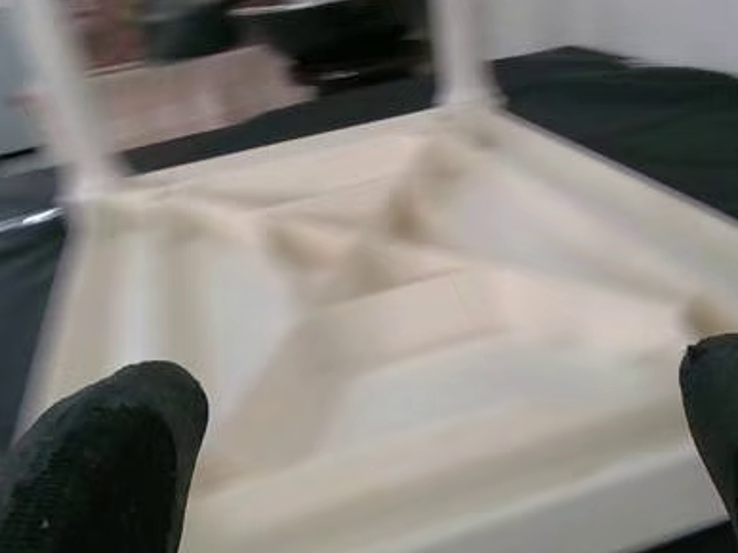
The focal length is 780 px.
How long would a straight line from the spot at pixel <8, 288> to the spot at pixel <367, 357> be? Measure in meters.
about 0.319 meters
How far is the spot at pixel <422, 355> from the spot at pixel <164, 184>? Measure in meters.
about 0.318 meters
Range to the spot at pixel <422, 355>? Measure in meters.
about 0.325 meters
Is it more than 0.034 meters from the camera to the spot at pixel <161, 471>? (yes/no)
yes
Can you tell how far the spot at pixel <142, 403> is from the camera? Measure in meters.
about 0.086 meters
